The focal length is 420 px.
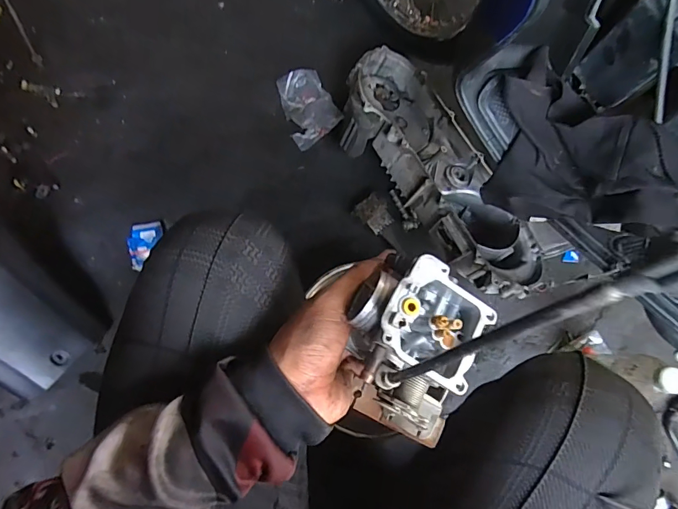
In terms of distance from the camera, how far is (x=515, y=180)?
1.699 feet

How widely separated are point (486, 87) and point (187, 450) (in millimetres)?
480

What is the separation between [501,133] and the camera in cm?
51.6

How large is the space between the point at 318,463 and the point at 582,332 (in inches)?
19.98

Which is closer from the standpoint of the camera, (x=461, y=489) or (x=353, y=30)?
(x=461, y=489)

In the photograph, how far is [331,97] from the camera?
805 mm

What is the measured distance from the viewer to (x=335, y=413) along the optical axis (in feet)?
0.98

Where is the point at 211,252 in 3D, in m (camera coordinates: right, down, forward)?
(-0.093, -0.001, 0.309)

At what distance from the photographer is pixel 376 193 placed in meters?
0.77

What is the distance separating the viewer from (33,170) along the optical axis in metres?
0.74

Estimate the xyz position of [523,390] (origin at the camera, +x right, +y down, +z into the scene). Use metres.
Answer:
(0.149, 0.110, 0.341)

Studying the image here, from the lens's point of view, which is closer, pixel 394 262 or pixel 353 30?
pixel 394 262

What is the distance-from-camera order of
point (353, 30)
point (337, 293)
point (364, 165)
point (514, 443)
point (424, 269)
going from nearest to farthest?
point (424, 269)
point (337, 293)
point (514, 443)
point (364, 165)
point (353, 30)

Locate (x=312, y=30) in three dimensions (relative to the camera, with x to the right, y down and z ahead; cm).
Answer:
(-5.4, -46.0, 86.4)

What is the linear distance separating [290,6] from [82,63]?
42.5cm

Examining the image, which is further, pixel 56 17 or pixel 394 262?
pixel 56 17

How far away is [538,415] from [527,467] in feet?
0.13

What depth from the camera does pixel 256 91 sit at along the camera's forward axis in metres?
0.82

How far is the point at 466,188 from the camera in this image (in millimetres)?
738

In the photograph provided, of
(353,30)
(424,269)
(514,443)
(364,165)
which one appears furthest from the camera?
(353,30)

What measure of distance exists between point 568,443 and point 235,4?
94.5 centimetres

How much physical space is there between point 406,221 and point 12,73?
79.9cm

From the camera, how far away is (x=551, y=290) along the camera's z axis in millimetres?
766
